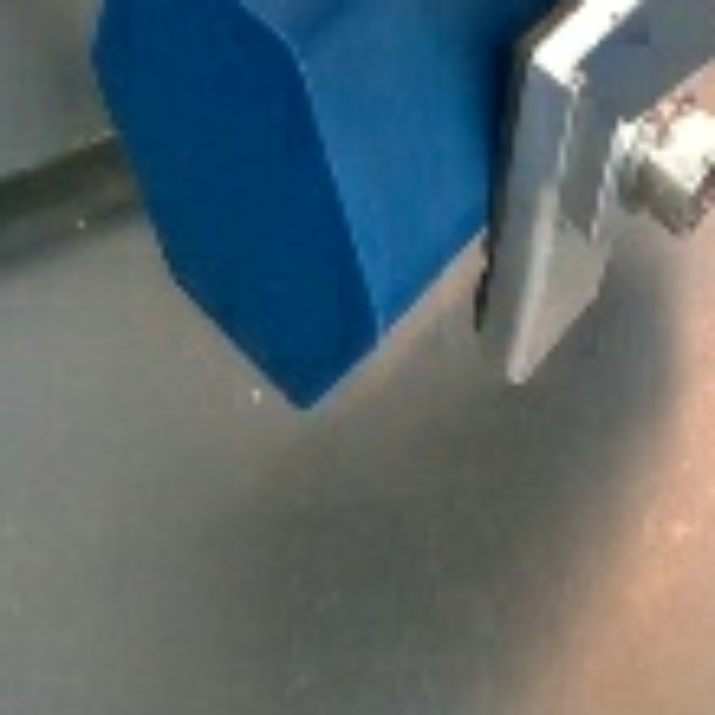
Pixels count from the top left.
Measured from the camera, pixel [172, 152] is 0.136 m away.
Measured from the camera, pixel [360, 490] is 0.186 m away.
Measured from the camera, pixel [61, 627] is 0.170 m away.
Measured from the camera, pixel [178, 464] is 0.187 m away.
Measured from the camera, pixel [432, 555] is 0.180 m away.
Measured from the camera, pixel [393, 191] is 0.125 m away.
